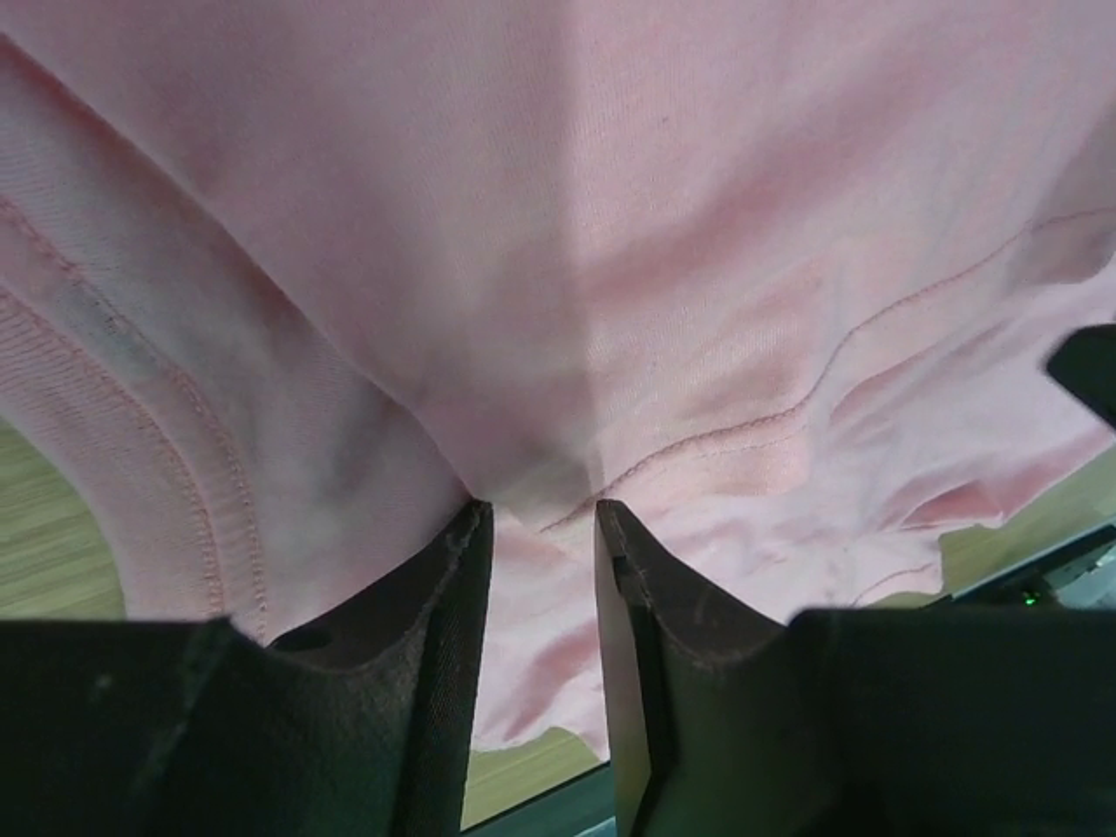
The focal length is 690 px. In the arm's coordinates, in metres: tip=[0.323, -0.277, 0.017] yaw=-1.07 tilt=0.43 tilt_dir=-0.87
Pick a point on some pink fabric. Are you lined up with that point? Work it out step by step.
Pink fabric: at (734, 269)
Going straight down, the gripper lands at: (539, 497)
Error right in the picture ≈ 0.038 m
Error up in the picture ≈ 0.050 m
Picture right, in the arm's axes = (cos(yaw), sin(yaw)) = (cos(-1.07), sin(-1.07)) = (0.480, -0.877)
Picture up, in the arm's axes = (-sin(yaw), cos(yaw)) = (0.877, 0.480)
Move = error right × picture right + error up × picture up = 0.038 × (0.480, -0.877) + 0.050 × (0.877, 0.480) = (0.062, -0.009) m
New position = tip + move = (0.323, -0.277) + (0.062, -0.009) = (0.385, -0.286) m
Length of the move = √(0.062² + (-0.009)²) = 0.063 m
Lined up (within 0.02 m)? 0.063 ≥ 0.02, so no
